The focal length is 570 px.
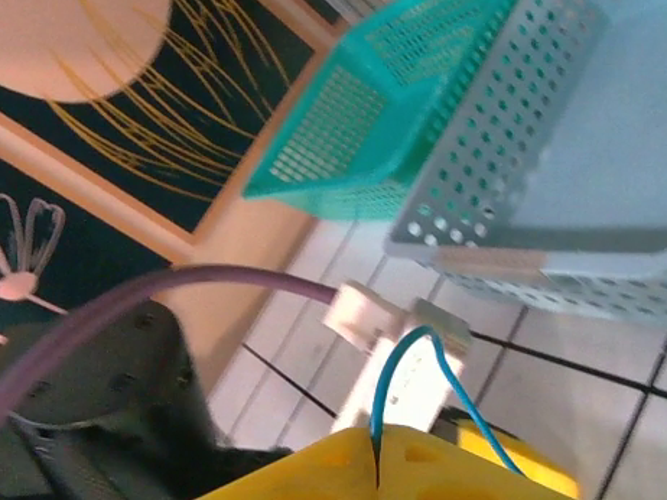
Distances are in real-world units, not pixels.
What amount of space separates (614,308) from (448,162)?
6.18 inches

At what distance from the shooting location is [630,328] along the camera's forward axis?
0.952 feet

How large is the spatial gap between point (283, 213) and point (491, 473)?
736 millimetres

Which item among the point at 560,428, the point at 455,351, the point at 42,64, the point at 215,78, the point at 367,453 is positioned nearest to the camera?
the point at 367,453

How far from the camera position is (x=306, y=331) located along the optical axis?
1.924ft

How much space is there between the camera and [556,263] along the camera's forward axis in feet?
0.784

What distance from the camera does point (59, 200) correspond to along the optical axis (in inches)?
26.94

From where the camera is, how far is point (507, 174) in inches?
16.27

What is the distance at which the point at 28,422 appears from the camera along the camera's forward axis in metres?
0.169

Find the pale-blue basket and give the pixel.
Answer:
(595, 286)

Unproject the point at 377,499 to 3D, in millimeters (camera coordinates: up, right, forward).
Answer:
(-30, 5, 68)

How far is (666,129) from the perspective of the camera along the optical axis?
0.342 metres

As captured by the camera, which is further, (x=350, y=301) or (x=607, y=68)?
(x=607, y=68)

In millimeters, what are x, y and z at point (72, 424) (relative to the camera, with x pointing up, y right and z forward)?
(-50, -75, 167)

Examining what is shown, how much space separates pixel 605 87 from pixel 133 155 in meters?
0.541

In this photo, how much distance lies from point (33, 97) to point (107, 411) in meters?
0.609

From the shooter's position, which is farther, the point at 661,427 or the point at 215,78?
the point at 215,78

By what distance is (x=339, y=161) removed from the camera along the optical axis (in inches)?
28.42
